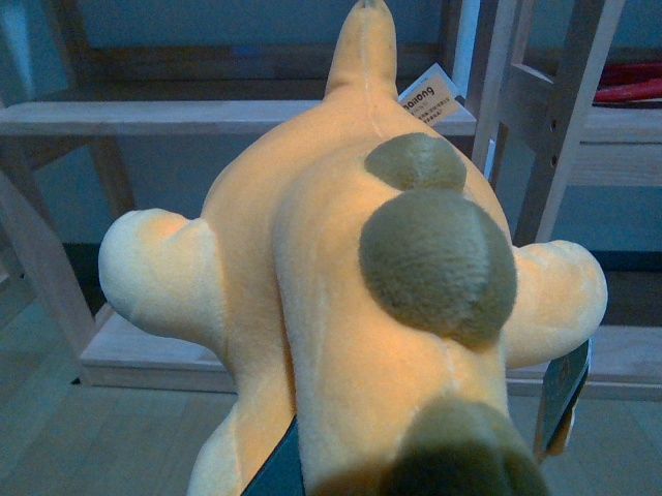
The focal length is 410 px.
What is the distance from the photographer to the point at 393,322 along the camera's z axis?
0.06 m

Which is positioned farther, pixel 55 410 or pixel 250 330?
pixel 55 410

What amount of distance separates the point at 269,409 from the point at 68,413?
747 mm

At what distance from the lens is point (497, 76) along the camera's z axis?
48.0cm

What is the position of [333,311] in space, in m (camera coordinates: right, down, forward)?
(0.000, 0.009, 0.063)

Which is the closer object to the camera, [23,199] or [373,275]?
[373,275]

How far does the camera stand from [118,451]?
632mm

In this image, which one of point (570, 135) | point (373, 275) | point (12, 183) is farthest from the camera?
point (12, 183)

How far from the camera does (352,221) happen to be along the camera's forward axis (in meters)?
0.06

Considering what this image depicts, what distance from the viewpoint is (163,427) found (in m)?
0.67

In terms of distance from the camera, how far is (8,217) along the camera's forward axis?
1.901 ft

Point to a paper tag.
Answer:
[429,95]

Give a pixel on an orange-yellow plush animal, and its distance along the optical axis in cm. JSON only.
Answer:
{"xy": [341, 311], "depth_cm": 6.2}

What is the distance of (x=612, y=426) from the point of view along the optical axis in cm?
65.8

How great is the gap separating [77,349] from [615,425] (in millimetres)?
944

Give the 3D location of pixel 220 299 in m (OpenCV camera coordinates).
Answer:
(-0.033, 0.014, 0.124)

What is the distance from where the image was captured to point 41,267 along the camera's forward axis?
66.6cm

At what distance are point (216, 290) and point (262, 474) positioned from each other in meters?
0.07

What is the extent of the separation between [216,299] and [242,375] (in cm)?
2.4
